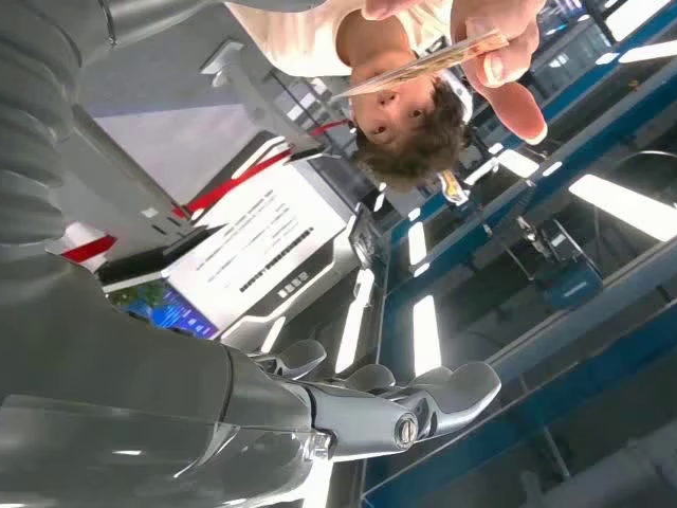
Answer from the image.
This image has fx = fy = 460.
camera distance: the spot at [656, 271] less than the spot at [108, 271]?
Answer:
No.
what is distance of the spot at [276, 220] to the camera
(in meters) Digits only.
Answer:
8.06
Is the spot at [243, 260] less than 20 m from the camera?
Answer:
Yes.
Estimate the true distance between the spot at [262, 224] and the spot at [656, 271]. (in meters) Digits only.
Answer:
6.65
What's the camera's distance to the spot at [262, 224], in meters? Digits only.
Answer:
8.10
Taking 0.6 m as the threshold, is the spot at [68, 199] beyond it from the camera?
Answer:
Yes.
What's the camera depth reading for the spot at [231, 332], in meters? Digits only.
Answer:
9.01
